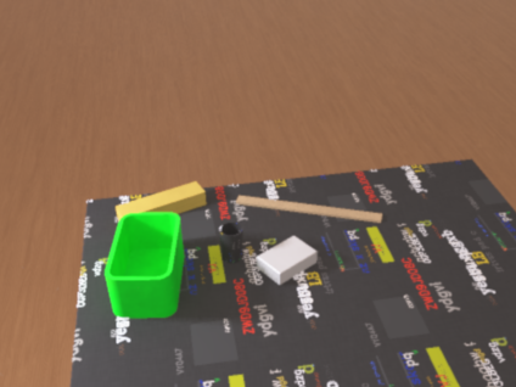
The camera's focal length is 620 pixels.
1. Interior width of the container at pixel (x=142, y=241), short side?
70 mm
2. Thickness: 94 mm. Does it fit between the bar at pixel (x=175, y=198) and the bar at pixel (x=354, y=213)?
no
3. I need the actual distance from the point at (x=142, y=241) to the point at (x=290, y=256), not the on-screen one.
203 mm
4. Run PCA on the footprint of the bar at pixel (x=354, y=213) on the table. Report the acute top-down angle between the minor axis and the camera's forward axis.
14°
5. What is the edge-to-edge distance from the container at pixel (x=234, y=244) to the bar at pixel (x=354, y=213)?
106 mm
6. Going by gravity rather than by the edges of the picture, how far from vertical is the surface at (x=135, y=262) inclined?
89°
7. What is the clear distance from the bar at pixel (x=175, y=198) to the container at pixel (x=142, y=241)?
48 mm
